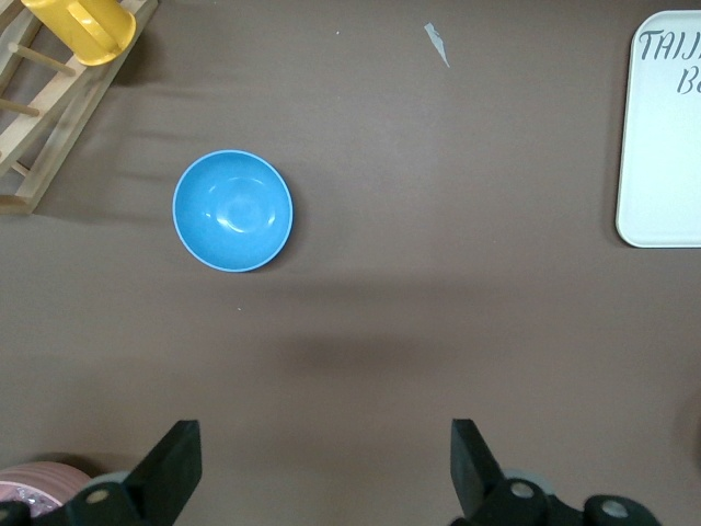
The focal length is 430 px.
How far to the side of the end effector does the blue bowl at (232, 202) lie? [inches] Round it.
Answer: 5 in to the left
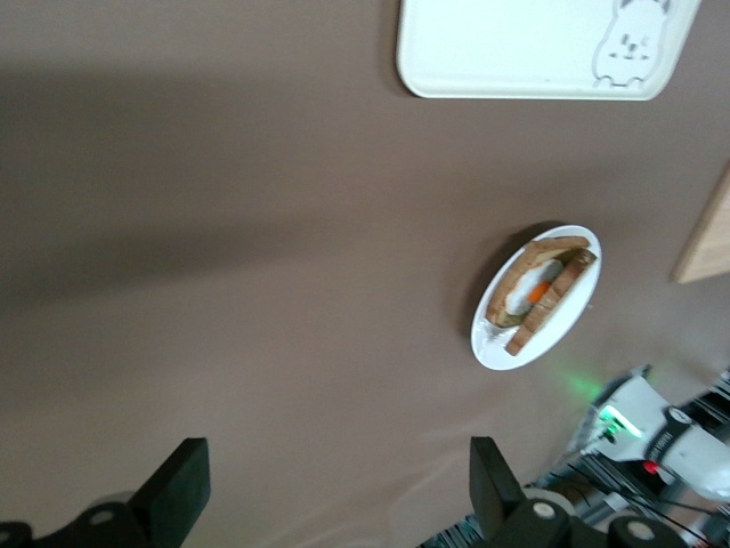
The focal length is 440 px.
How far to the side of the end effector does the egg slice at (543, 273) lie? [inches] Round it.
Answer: 9 in to the right
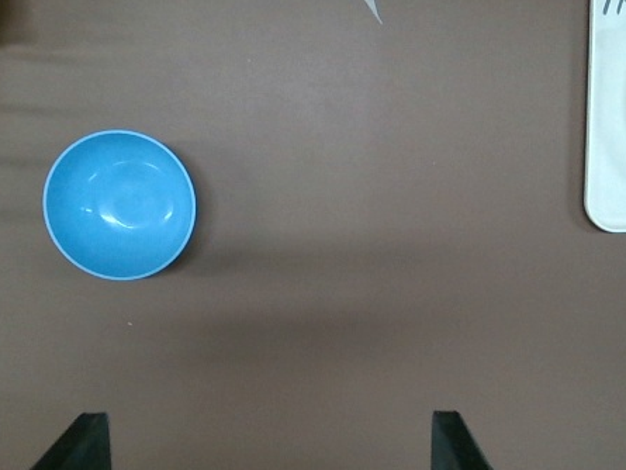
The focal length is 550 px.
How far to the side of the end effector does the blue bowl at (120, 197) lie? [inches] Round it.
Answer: 7 in to the left
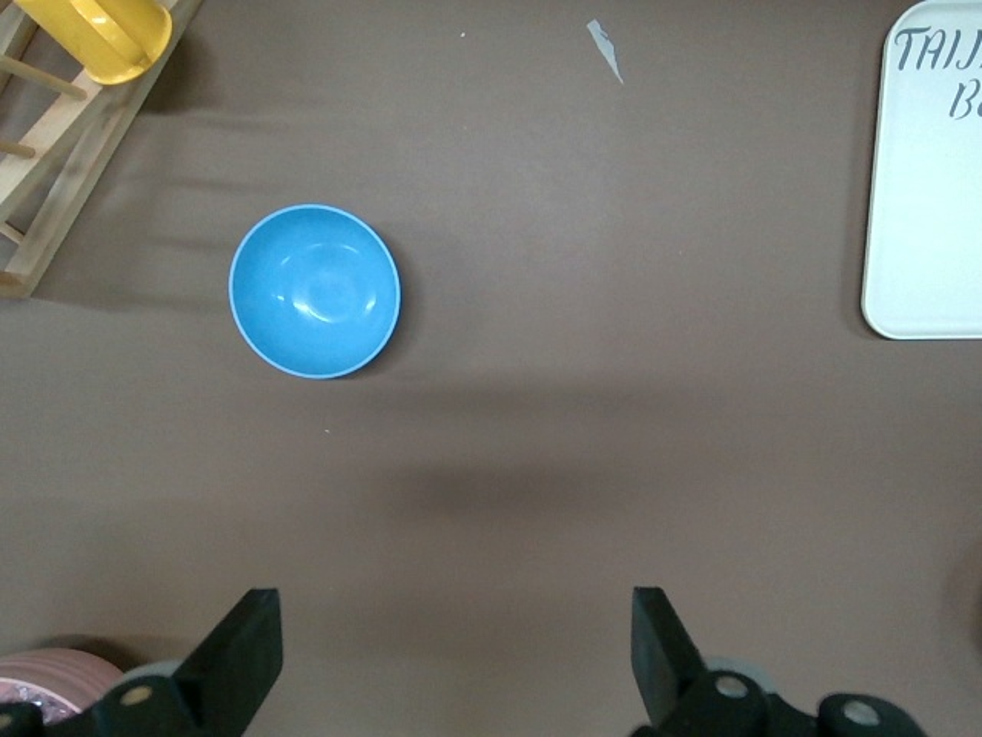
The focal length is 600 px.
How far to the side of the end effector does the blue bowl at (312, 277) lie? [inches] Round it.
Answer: 6 in to the left
